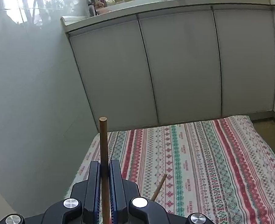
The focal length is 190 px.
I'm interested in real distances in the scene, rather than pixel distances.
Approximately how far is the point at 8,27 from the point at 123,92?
72.1cm

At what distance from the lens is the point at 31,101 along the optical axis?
62.0 centimetres

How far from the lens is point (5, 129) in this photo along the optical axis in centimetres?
47.8

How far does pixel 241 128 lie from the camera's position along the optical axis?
58.6cm

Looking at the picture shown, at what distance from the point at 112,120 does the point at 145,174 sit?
72.9 cm

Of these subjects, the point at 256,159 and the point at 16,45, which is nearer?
the point at 256,159

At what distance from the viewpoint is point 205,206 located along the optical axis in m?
0.371

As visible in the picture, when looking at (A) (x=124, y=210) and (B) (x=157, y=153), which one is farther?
(B) (x=157, y=153)

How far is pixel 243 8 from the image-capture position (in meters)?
0.803

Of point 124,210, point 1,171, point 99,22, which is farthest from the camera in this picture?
point 99,22

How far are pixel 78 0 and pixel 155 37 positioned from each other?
69.8 cm

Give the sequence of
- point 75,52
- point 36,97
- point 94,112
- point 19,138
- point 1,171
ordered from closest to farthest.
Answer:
point 1,171
point 19,138
point 36,97
point 75,52
point 94,112

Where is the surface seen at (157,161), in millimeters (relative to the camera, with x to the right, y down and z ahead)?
(61, 144, 542)

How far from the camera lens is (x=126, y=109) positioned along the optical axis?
114.6 centimetres

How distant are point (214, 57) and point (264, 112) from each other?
539 millimetres

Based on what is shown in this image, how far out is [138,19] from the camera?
89.9 centimetres

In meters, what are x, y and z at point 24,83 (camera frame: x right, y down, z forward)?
(-0.406, -0.106, 0.593)

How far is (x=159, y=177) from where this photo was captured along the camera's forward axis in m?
0.482

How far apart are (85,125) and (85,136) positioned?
0.066 meters

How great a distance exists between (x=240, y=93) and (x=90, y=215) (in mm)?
1167

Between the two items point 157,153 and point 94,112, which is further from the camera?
point 94,112

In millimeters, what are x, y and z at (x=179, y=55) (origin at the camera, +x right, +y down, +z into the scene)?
(230, -298, 970)

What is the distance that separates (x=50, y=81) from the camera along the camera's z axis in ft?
2.500
